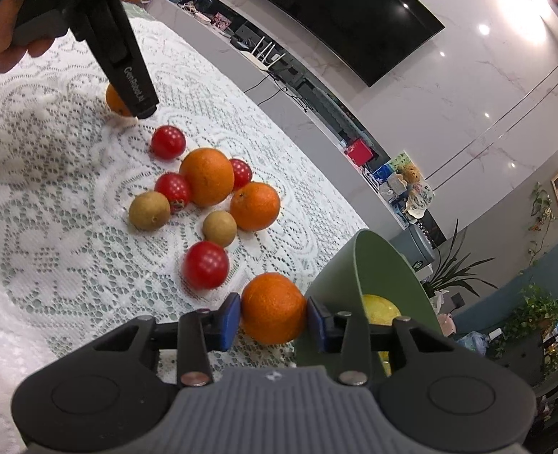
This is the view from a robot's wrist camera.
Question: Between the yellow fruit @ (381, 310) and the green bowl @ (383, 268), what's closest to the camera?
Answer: I'd say the yellow fruit.

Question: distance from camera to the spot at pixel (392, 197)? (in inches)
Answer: The depth is 63.6in.

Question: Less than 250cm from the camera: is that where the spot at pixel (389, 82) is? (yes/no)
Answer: Yes.

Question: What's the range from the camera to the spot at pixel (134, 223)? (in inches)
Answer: Maybe 5.9in.

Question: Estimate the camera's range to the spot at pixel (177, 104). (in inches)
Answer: It's about 11.4in away.

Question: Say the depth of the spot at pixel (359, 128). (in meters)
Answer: Maybe 1.643m.

